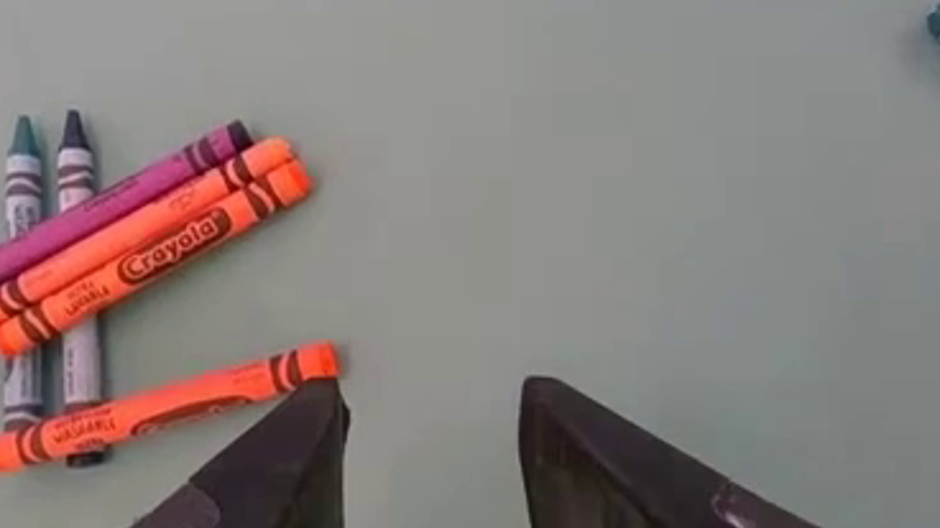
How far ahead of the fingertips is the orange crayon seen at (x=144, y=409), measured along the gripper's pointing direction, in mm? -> About 63 millimeters along the axis.
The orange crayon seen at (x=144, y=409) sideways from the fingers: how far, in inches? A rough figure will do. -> It comes to 2 inches to the left.
